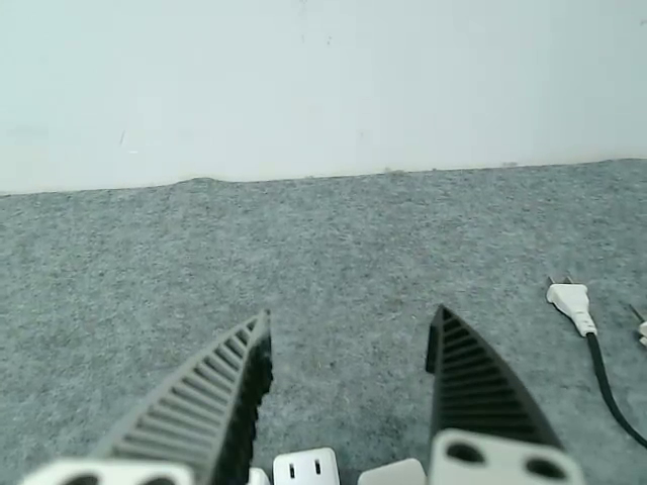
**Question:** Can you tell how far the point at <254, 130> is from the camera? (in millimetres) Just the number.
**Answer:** 405

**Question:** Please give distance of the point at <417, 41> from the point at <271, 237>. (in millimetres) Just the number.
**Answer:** 196

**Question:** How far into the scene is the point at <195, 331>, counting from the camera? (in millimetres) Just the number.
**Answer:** 294

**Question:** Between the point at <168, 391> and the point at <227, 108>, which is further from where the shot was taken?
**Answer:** point at <227, 108>

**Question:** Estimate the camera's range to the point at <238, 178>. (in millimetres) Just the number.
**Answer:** 435

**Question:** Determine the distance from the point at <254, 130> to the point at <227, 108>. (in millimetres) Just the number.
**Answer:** 29

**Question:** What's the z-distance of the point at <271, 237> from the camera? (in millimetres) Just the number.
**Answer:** 369

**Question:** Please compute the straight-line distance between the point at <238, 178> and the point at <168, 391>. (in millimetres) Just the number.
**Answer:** 359

